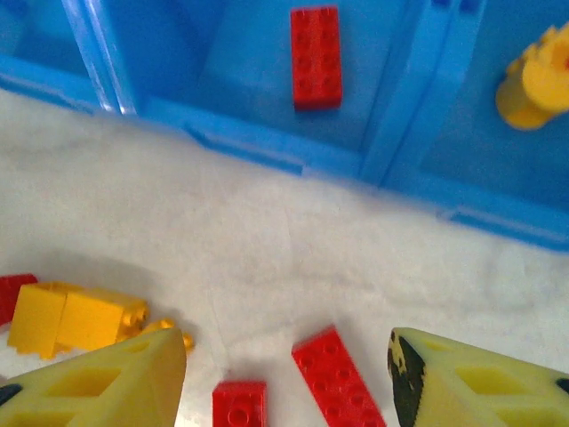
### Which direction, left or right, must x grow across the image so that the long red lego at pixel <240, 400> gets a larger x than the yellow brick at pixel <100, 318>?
right

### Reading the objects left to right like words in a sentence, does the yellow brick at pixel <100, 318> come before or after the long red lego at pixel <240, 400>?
before

